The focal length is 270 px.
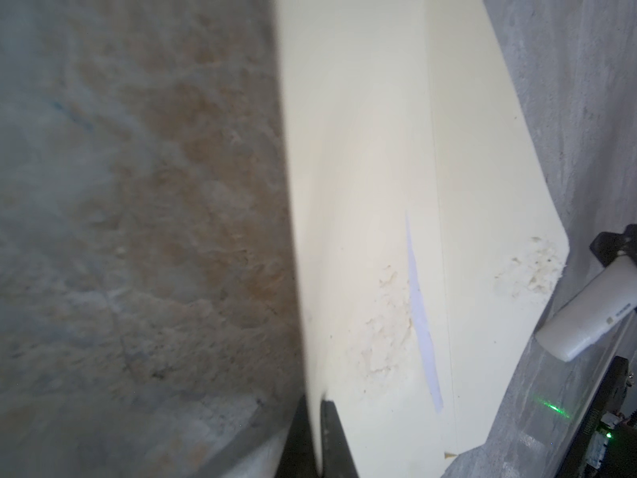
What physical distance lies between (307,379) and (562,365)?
11.03 inches

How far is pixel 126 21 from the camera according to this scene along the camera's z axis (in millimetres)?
59

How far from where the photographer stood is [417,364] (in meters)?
0.12

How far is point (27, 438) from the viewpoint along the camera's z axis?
0.06 meters

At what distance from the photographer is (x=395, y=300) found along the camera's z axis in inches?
4.22

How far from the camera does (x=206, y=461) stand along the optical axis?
0.252 feet

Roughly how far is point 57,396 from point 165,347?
0.93 inches

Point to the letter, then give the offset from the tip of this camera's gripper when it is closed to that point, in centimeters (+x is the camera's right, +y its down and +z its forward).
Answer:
(421, 323), offset (5.0, -2.0, 2.8)

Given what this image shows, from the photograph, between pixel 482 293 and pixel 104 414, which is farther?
pixel 482 293

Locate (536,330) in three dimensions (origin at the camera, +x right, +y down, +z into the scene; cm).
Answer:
(16.5, 6.5, 20.5)

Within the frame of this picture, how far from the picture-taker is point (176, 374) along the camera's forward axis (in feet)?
0.23

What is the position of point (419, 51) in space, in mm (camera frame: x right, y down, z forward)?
(31, -55, 89)

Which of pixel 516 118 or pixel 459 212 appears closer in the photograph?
pixel 459 212

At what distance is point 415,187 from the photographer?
102 millimetres

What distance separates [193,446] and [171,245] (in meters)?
0.06

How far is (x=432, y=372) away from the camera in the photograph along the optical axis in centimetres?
12.9

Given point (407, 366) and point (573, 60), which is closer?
point (407, 366)

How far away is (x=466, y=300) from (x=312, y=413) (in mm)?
98
